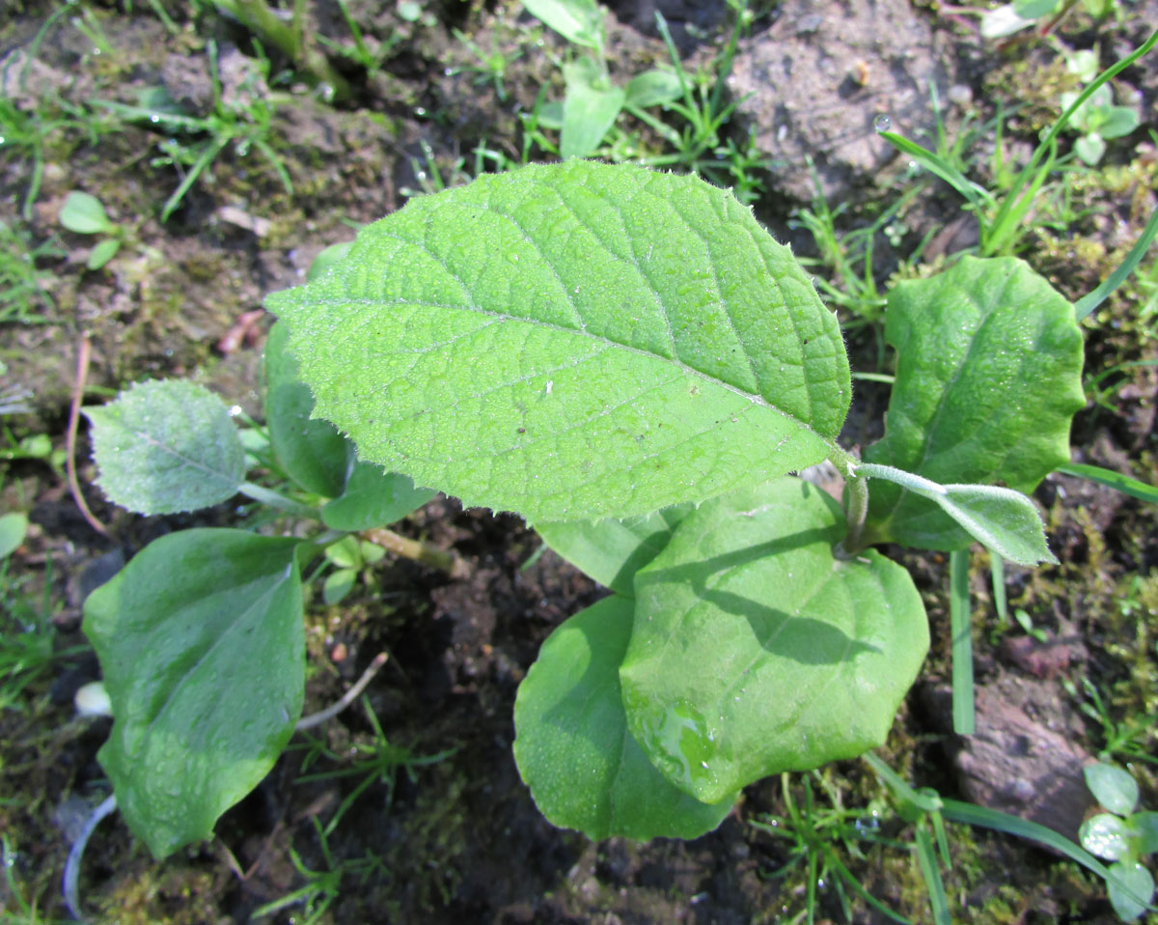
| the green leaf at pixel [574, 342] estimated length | 6.4 cm |
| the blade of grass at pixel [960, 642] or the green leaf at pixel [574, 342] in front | the green leaf |
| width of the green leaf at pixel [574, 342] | 3.9 cm |
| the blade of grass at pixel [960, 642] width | 0.3 cm |
